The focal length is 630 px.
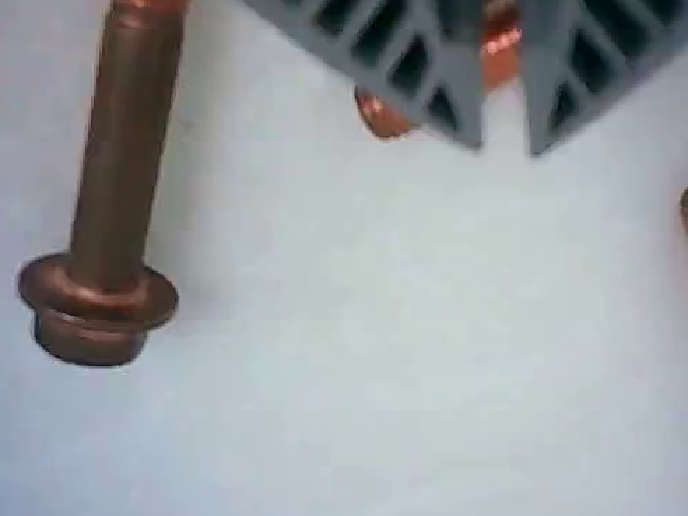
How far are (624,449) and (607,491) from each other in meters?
0.011

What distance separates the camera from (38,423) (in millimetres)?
153

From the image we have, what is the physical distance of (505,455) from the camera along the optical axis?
0.149 metres

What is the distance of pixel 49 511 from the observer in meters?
0.152

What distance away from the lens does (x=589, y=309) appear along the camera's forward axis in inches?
5.89

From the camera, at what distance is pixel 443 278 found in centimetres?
15.1

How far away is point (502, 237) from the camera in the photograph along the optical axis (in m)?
0.149

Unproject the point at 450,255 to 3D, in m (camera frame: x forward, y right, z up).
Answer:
(0.150, 0.025, 0.001)

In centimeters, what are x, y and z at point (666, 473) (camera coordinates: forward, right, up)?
(14.8, 7.3, -4.9)

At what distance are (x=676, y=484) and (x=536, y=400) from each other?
37mm

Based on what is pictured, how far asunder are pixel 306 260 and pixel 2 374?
8.2 centimetres

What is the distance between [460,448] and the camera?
5.89 inches

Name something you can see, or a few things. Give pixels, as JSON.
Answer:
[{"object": "bolt", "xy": [381, 112]}]

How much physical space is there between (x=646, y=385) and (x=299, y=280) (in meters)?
0.082

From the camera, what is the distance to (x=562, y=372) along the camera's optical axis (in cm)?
14.8
